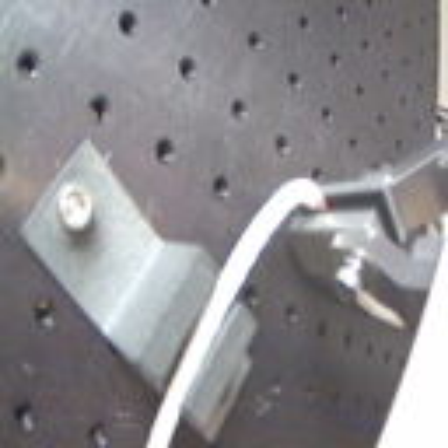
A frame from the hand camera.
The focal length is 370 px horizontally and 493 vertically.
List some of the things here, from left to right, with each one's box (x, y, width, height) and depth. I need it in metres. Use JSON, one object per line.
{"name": "gray metal bracket", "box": [21, 144, 235, 297], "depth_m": 0.103}
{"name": "silver metal screw", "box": [60, 186, 34, 45], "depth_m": 0.095}

